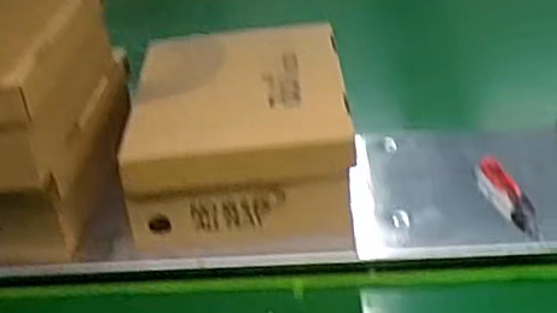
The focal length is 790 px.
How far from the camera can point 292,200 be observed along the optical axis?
81.7 cm

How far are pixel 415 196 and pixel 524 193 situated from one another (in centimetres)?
11.9

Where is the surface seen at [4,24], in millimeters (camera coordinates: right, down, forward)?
(-242, -116, 684)

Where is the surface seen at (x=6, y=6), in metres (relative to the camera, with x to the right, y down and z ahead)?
(-0.241, -0.133, 0.688)

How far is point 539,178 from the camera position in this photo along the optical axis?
0.908 m

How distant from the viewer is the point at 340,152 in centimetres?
81.1

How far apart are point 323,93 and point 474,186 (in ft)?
0.659

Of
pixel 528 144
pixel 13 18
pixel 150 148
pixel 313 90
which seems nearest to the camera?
pixel 13 18

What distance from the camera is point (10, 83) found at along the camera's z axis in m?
0.690

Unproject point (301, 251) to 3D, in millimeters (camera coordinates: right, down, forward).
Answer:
(24, 101, 838)

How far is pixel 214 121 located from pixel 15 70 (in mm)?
221

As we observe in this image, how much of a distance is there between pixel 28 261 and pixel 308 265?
1.054 feet

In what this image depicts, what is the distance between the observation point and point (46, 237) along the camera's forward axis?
2.771ft

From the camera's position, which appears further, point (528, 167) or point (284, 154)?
point (528, 167)

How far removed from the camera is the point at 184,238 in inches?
32.87

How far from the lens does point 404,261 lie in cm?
83.0

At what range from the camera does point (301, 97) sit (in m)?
0.866

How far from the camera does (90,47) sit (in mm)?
886

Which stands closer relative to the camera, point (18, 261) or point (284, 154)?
point (284, 154)

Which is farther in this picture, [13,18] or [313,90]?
[313,90]

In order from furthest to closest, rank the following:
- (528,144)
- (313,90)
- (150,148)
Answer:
1. (528,144)
2. (313,90)
3. (150,148)

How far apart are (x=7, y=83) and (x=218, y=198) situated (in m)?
0.244

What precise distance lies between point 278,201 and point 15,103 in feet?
0.916
